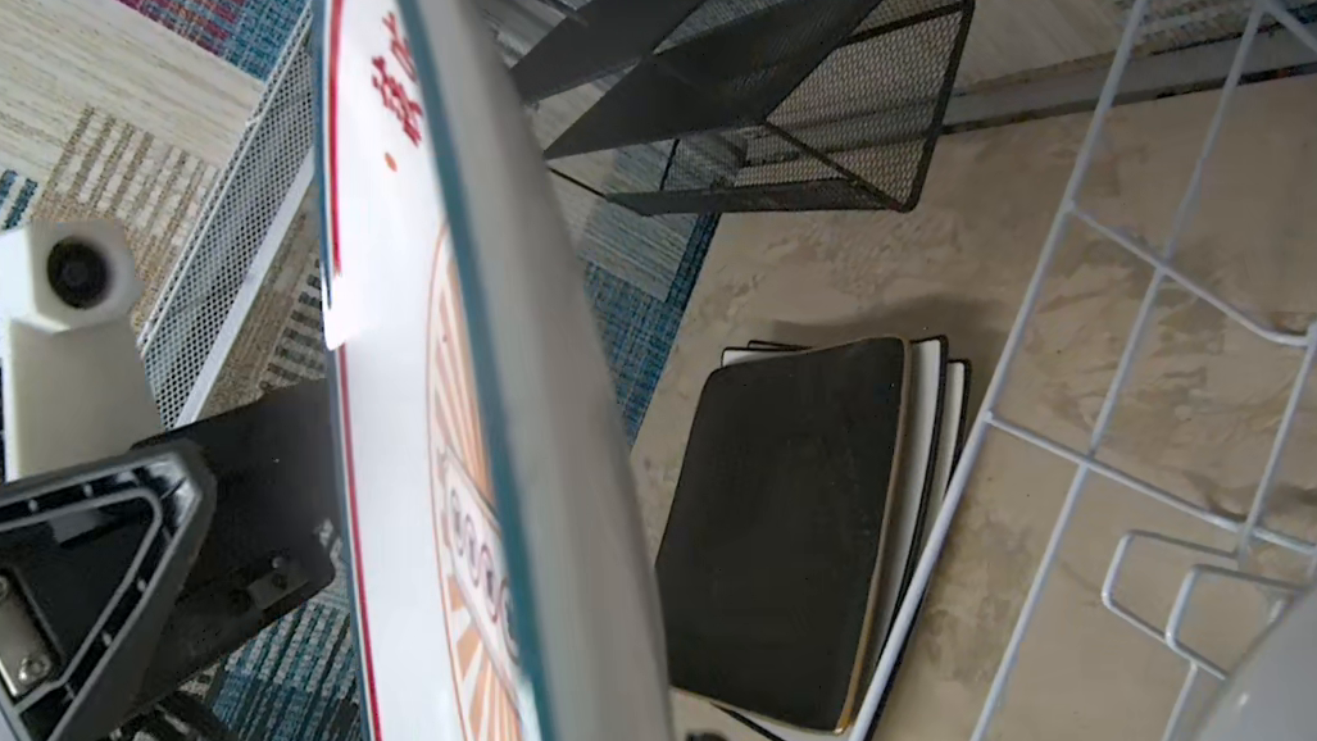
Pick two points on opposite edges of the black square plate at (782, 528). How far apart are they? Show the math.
Physical span ≈ 19.9 cm
Edge pixels: (745, 709), (802, 353)
Apparent span = √((802 − 745)² + (709 − 353)²) = 361 px
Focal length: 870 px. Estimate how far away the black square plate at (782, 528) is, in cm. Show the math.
Distance = focal length × physical span ÷ apparent span = 870 × 19.9 ÷ 361 = 48.0 cm
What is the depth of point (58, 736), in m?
0.20
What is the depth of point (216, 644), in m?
0.26
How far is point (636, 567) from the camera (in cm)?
7.1
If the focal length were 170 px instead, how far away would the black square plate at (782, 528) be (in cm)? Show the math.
Distance = focal length × physical span ÷ apparent span = 170 × 19.9 ÷ 361 = 9.4 cm
